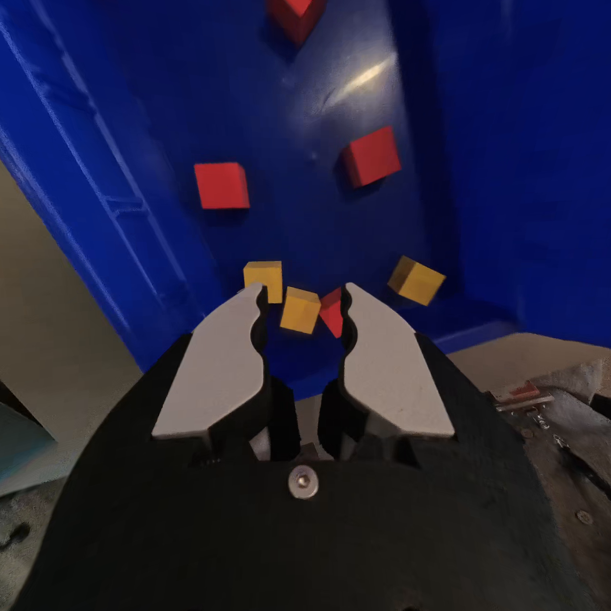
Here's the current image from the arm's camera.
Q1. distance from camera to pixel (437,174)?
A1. about 18 centimetres

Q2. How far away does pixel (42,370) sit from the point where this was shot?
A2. about 22 centimetres

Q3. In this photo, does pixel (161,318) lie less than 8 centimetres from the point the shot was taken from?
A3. no

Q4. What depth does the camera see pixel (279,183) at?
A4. about 18 centimetres

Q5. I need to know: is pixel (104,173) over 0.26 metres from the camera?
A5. no

